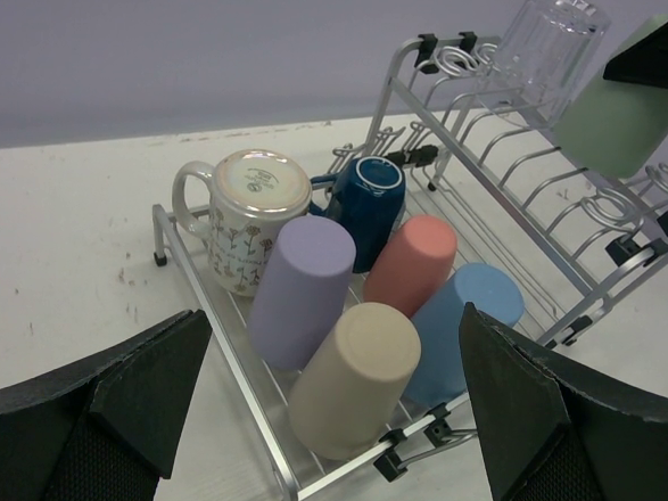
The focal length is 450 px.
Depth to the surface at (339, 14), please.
659 mm

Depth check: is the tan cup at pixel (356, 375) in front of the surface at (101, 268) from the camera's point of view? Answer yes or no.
Yes

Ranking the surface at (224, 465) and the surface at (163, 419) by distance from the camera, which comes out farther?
The surface at (224, 465)

